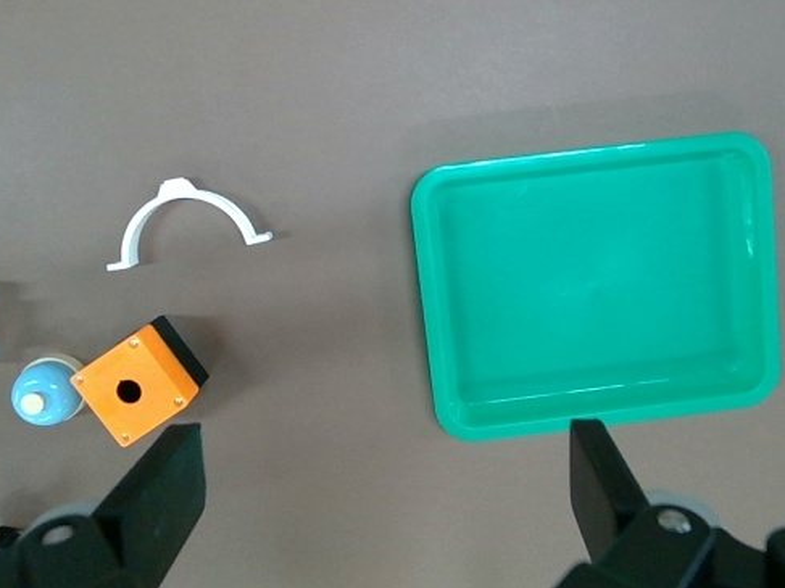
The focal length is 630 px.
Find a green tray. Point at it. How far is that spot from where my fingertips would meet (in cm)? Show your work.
Where the fingertips would meet: pixel (386, 432), depth ≈ 16.4 cm
Green tray: pixel (597, 282), depth ≈ 60.5 cm
Ahead = object depth - fingertip depth = 60.5 - 16.4 = 44.1 cm
Right of the fingertips ≈ 17.5 cm
Down from the fingertips ≈ 1.5 cm
Straight-line distance = sqrt(ahead^2 + right^2 + down^2) = sqrt(44.1^2 + 17.5^2 + 1.5^2) = 47.5 cm
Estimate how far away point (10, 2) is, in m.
0.56
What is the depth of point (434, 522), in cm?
62.7
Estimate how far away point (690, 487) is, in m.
0.63
